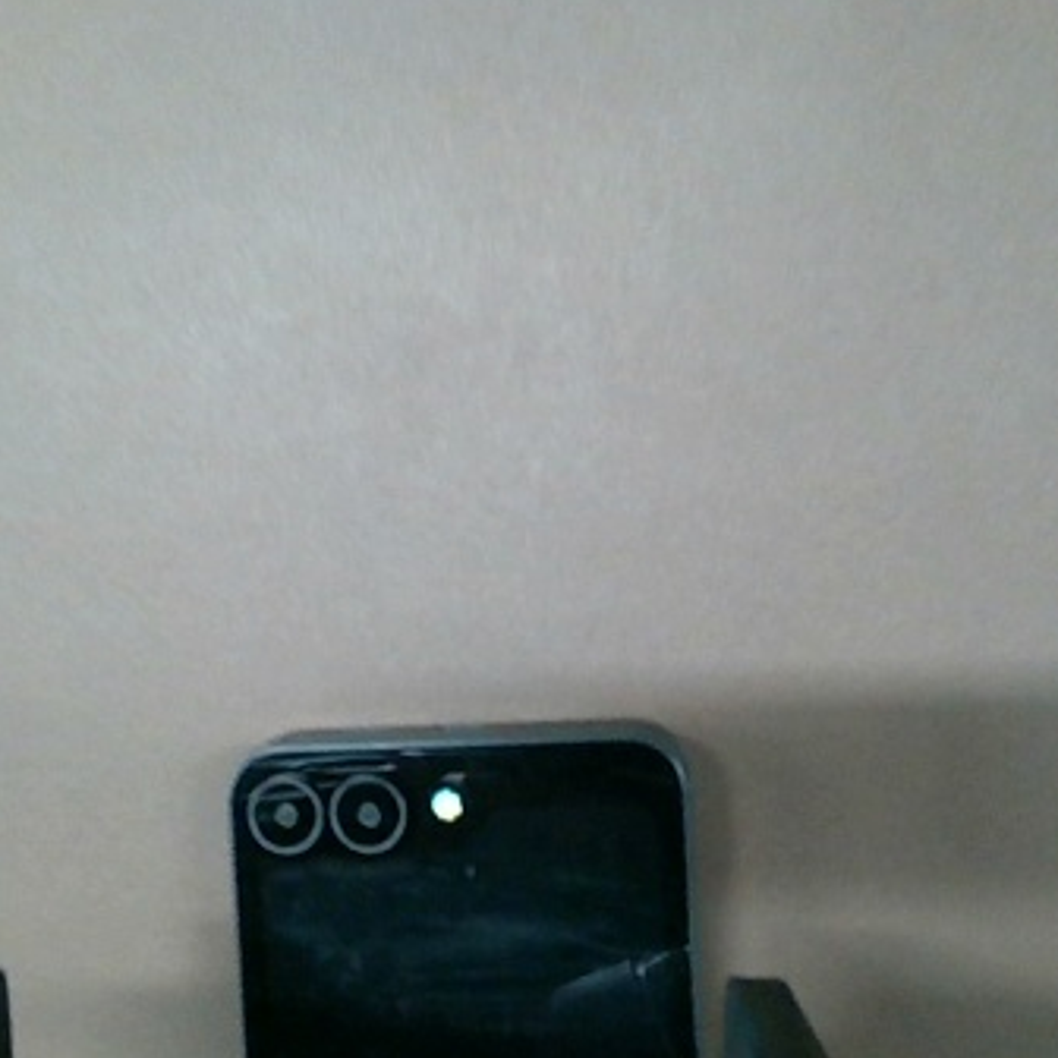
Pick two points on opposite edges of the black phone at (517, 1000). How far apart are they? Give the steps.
Physical size ≈ 7.0 cm
Opposite edges: (243, 1013), (690, 993)
Size in pixels = √((690 − 243)² + (1013 − 993)²) = 447 px
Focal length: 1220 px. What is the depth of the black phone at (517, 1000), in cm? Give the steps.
Depth = focal length × physical size / size in pixels = 1220 × 7.0 / 447 = 19.1 cm
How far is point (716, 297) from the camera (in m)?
0.192
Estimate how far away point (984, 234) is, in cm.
18.5
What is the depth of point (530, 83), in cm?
19.6
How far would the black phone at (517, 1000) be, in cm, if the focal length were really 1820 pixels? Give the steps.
Depth = focal length × physical size / size in pixels = 1820 × 7.0 / 447 = 28.5 cm
